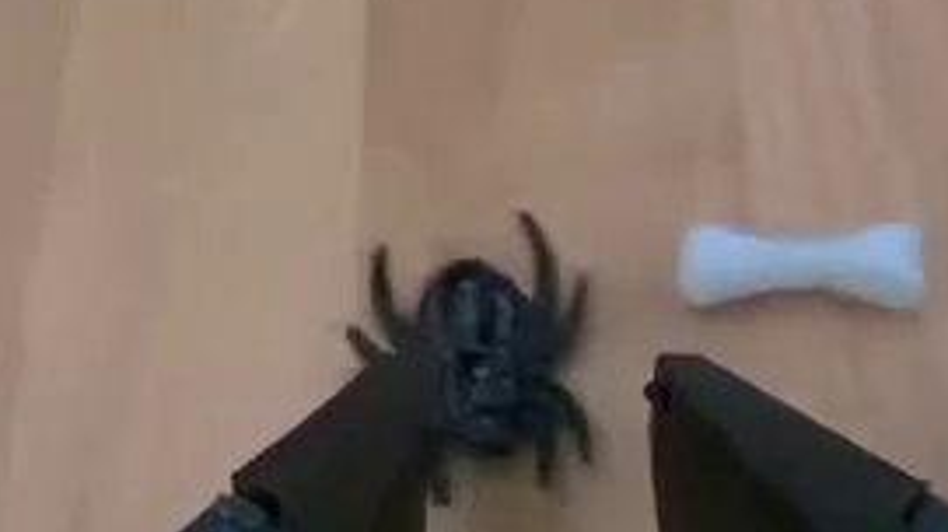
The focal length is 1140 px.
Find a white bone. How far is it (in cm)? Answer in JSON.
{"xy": [806, 267], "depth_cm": 12.0}
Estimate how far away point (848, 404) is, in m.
0.11
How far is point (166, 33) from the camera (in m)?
0.16
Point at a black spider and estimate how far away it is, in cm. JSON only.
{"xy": [477, 351], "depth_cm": 12.5}
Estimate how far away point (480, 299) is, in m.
0.13
